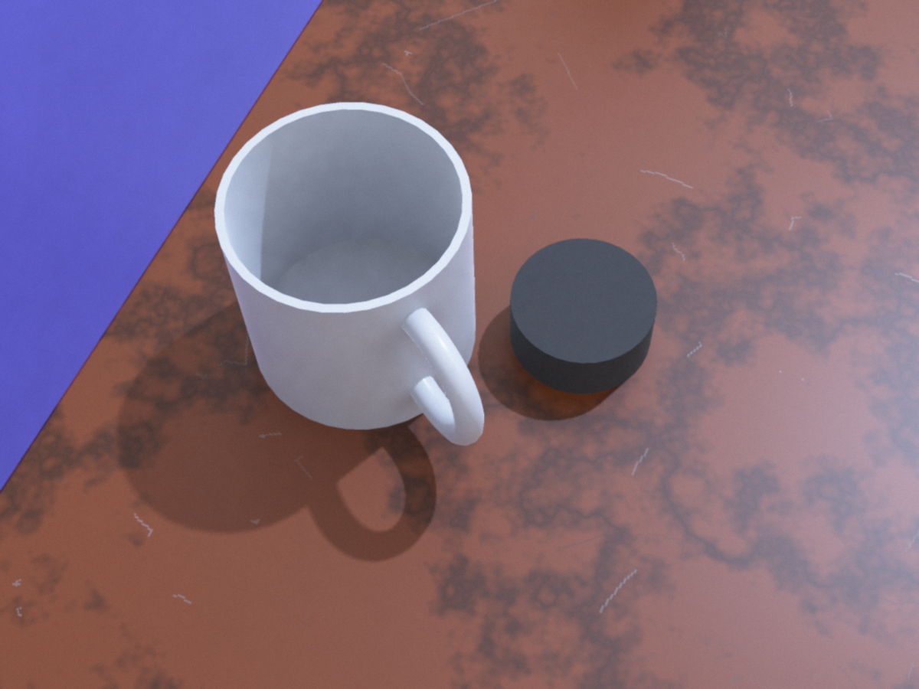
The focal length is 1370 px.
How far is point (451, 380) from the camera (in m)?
0.435
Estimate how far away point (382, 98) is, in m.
0.580
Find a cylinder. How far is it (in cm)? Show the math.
Position in the image: (582, 315)
Edges: (583, 238), (583, 393)
Span in the image = 393 - 238 = 155 px
Actual span ≈ 5.8 cm
Distance = focal length * actual span / span in the image = 1370 * 5.8 / 155 = 51.3 cm
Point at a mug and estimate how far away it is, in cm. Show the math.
Position in the image: (354, 242)
Edges: (337, 103), (355, 429)
Span in the image = sqrt((355 - 337)^2 + (429 - 103)^2) = 326 px
Actual span ≈ 11.7 cm
Distance = focal length * actual span / span in the image = 1370 * 11.7 / 326 = 49.2 cm
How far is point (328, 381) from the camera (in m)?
0.472
